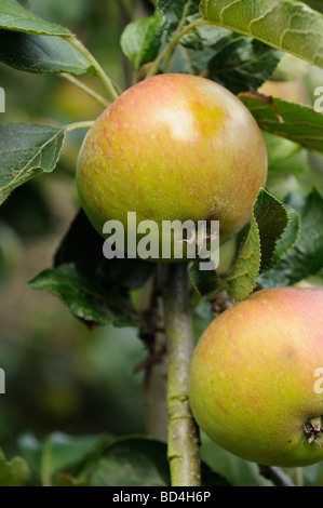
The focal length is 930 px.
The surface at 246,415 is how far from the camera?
36 cm

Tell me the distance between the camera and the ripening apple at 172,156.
36 cm

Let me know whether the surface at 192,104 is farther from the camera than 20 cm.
Yes

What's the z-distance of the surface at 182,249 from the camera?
38 cm

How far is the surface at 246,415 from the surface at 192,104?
12 cm

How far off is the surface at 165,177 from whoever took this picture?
36 cm

